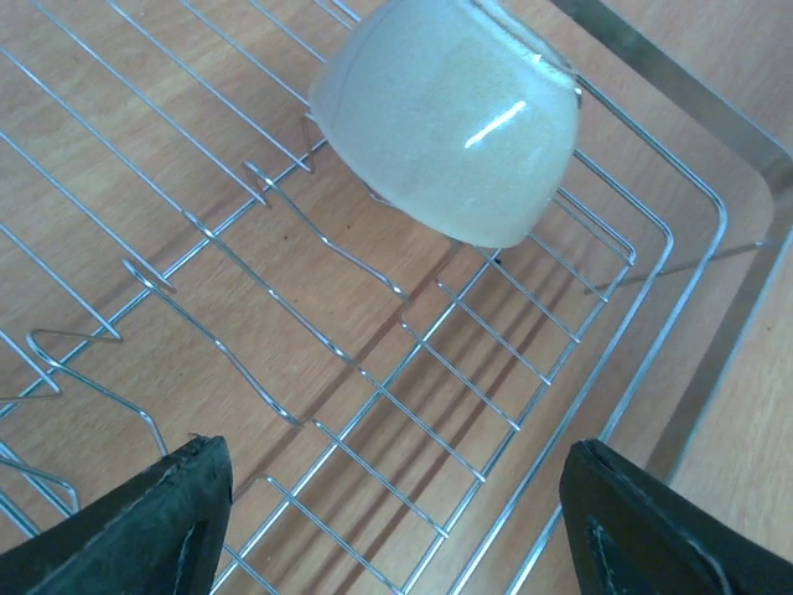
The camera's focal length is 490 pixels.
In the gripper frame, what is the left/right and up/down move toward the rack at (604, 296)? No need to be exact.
right by 12 cm, down by 6 cm
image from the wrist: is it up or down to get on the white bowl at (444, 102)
up
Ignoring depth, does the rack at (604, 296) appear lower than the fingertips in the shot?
no
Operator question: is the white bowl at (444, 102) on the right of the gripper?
yes
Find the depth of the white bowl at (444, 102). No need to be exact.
16 cm
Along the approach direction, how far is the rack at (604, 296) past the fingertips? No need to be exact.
19 cm
